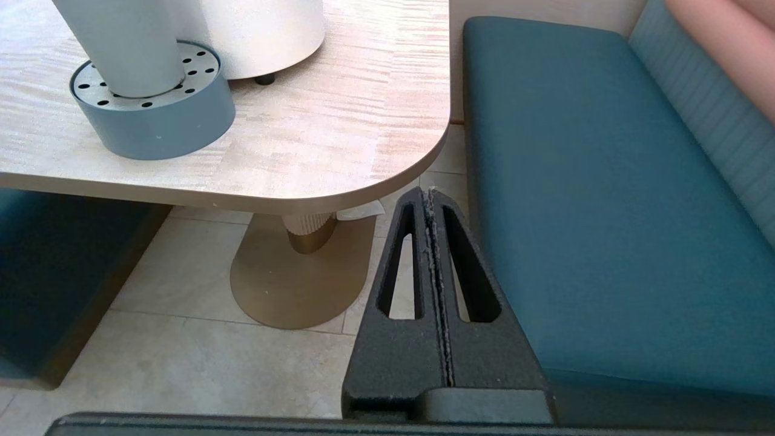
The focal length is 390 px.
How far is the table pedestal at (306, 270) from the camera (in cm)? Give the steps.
Physical size ≈ 38.6 cm
Edges: (231, 265), (366, 275)
Apparent size = √((366 − 231)² + (275 − 265)²) = 135 px
Distance from the camera = focal length × physical size / apparent size = 390 × 38.6 / 135 = 111.5 cm
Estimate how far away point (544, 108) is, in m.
0.904
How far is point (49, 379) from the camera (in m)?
0.860
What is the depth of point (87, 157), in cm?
33.1
